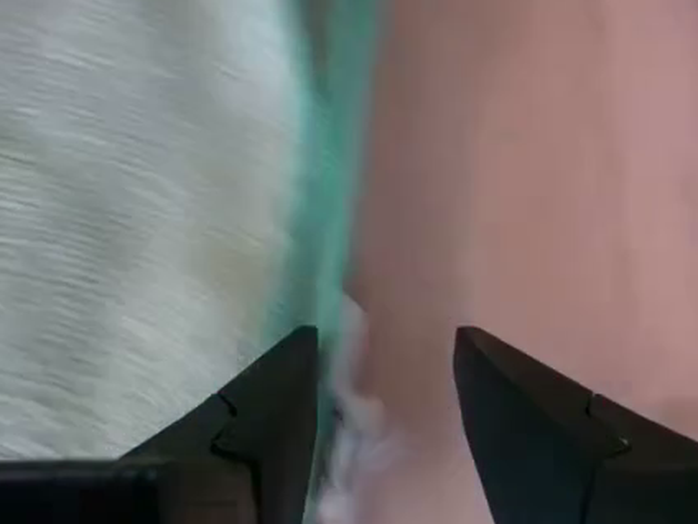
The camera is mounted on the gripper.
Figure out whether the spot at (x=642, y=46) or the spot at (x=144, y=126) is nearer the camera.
The spot at (x=144, y=126).
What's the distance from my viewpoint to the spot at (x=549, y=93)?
Around 0.157 m.
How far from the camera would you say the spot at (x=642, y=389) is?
Around 0.153 m.
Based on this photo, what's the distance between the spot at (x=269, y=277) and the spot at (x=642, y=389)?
Around 0.111 m.
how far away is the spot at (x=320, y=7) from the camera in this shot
Around 0.147 m.
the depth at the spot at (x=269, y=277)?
Around 0.139 m.
